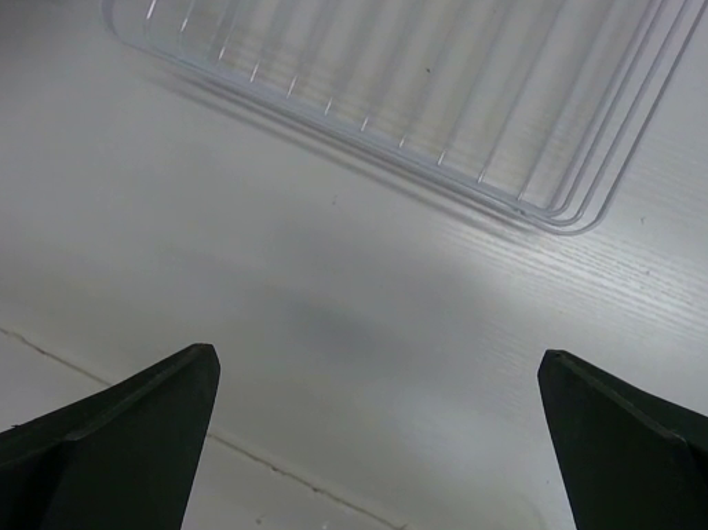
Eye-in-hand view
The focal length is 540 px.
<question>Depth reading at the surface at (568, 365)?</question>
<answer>4.9 inches.</answer>
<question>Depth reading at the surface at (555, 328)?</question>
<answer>14.9 inches.</answer>
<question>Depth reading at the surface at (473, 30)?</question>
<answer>15.2 inches.</answer>
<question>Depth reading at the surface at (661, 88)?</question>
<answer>14.2 inches.</answer>
